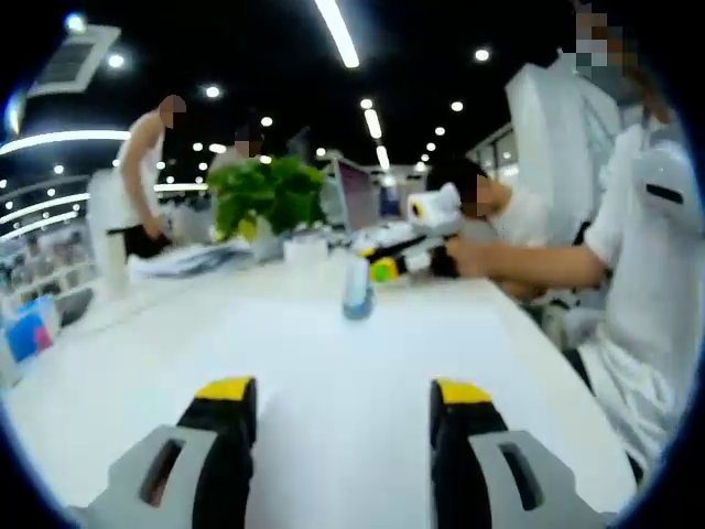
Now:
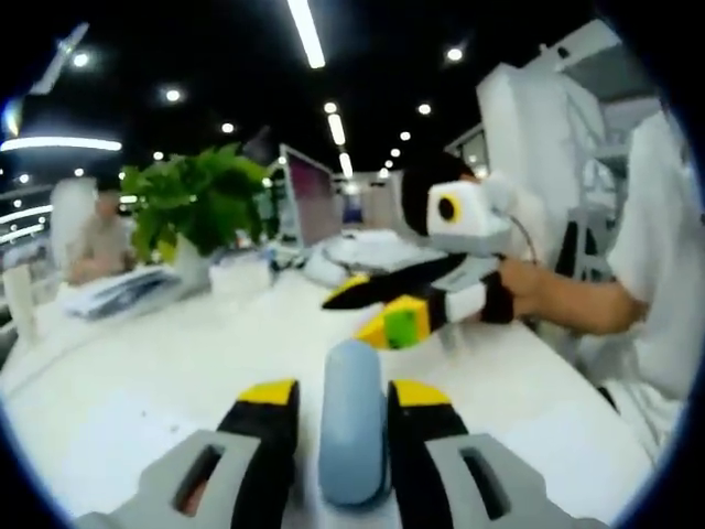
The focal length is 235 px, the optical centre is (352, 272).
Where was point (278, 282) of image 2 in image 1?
[332, 255]
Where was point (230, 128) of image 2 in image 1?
[269, 121]
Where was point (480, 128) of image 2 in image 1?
[510, 126]
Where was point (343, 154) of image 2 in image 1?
[379, 147]
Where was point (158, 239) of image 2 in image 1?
[239, 222]
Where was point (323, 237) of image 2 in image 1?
[364, 226]
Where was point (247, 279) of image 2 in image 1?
[311, 251]
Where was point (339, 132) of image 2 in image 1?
[376, 126]
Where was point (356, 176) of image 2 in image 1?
[393, 169]
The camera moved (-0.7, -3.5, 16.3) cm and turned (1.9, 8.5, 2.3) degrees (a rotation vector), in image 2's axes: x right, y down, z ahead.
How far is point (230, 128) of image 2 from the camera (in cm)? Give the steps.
Same point in image 1: (269, 121)
Lens distortion: too large to triangulate
Estimated depth ≈ 321.7 cm
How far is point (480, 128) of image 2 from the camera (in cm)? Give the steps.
Same point in image 1: (510, 126)
Lens distortion: too large to triangulate
Estimated depth ≈ 332.9 cm
